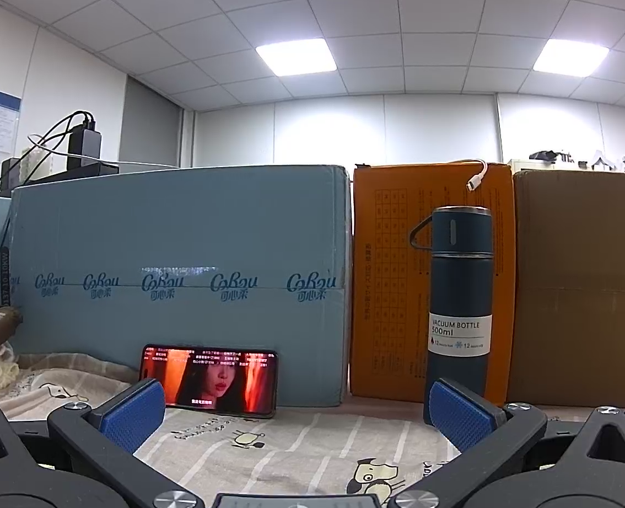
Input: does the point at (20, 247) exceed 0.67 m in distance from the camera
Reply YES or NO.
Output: NO
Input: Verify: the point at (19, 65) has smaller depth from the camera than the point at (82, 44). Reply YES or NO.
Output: YES
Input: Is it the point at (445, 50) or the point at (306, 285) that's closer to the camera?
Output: The point at (306, 285)
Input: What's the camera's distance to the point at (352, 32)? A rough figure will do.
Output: ~2.8 m
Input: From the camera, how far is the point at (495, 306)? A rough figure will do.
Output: ~0.4 m
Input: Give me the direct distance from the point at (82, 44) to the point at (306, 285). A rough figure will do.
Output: ~3.3 m
